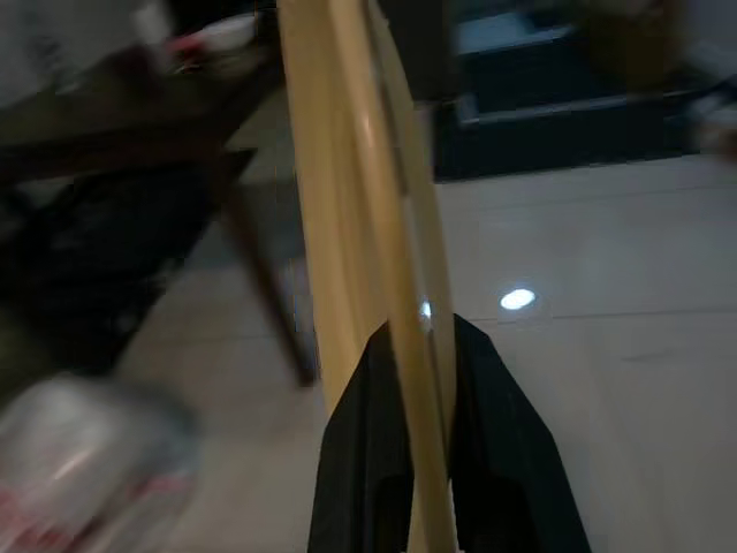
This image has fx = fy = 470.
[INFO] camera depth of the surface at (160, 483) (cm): 93.5
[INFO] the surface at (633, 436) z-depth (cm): 85.7
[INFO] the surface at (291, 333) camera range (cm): 99.4
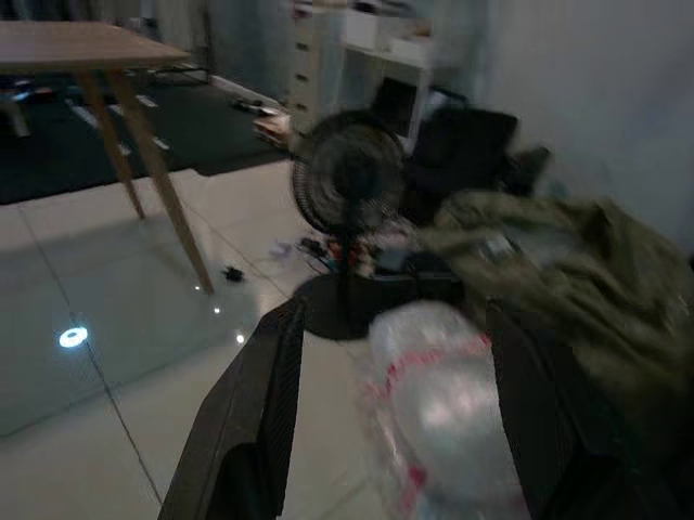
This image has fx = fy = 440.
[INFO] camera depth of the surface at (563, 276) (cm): 83.4
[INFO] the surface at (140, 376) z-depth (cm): 106.2
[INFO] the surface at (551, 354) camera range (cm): 8.2
